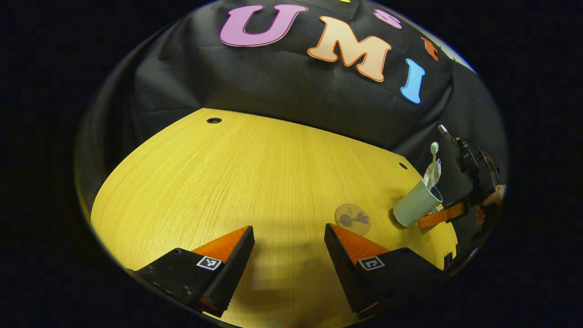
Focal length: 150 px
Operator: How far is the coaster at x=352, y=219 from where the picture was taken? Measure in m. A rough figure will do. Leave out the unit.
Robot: 0.25
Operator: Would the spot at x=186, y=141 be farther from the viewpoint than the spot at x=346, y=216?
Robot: Yes.
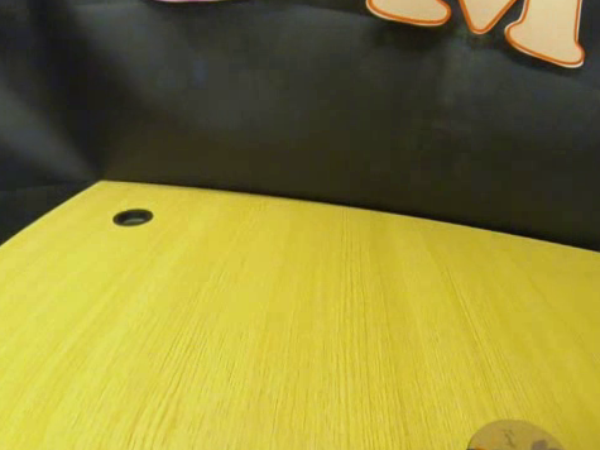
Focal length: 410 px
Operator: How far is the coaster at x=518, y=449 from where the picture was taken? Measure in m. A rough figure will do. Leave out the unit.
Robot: 0.21
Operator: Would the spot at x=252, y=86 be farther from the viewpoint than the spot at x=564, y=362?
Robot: Yes.
